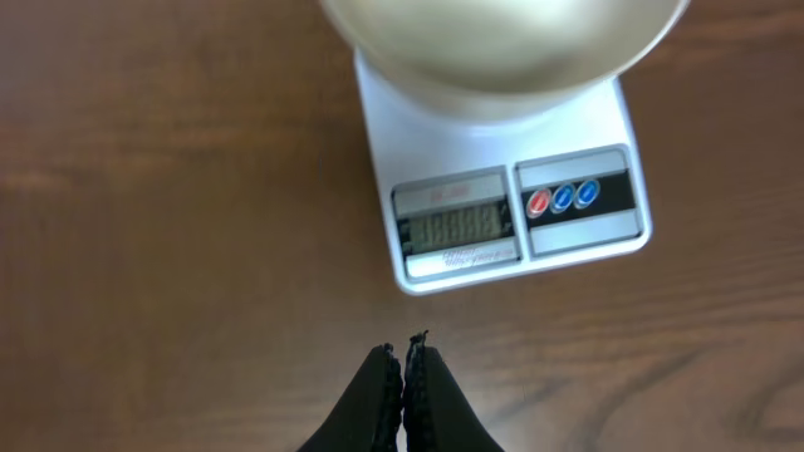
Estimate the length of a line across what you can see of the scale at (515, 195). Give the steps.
Physical size ≈ 15.2 cm
Opposite edges: (375, 177), (631, 130)
Apparent size = √((631 − 375)² + (177 − 130)²) = 260 px
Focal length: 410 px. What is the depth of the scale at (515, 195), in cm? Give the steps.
Distance = focal length × physical size ÷ apparent size = 410 × 15.2 ÷ 260 = 24.0 cm
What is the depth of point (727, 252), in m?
0.247
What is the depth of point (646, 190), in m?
0.254
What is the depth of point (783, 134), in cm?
25.8
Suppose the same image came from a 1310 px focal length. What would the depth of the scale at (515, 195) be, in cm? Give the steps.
Distance = focal length × physical size ÷ apparent size = 1310 × 15.2 ÷ 260 = 76.6 cm
